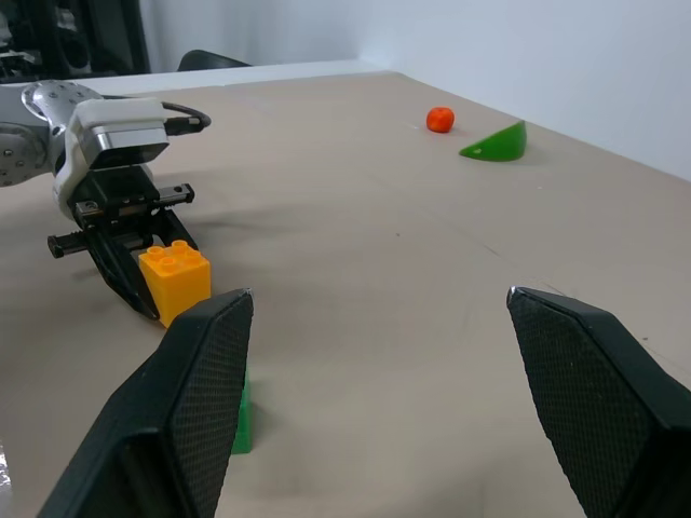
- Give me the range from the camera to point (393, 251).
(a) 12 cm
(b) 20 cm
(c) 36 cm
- (c) 36 cm
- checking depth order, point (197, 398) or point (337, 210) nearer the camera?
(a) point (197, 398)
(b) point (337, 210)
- (a) point (197, 398)
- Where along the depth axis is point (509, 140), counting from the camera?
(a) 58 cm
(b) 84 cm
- (a) 58 cm
